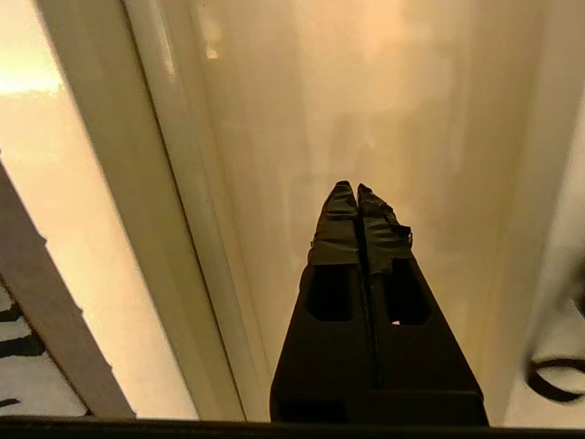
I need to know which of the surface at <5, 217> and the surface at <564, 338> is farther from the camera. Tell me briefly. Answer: The surface at <5, 217>, by depth.
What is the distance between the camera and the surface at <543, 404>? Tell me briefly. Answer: That's 5.9 inches.
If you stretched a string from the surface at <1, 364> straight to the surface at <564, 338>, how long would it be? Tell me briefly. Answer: 29.2 inches
